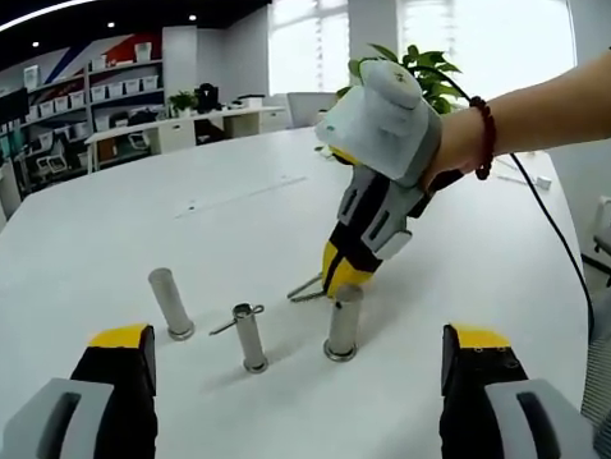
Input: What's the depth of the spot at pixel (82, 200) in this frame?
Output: It's about 497 mm away.
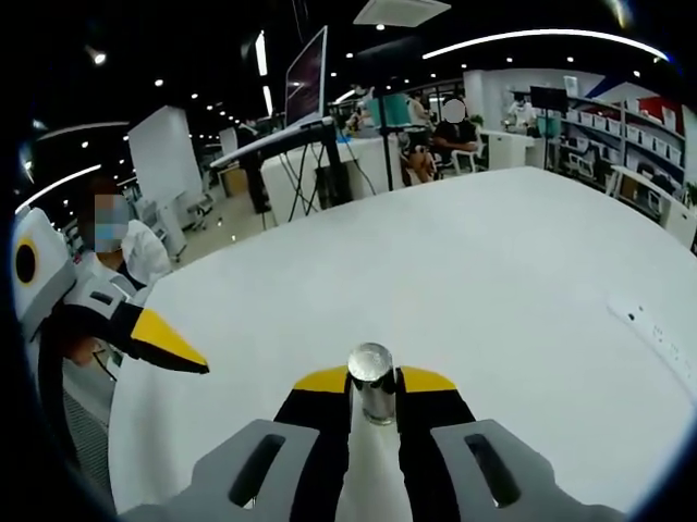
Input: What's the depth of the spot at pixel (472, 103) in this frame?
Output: It's about 3715 mm away.
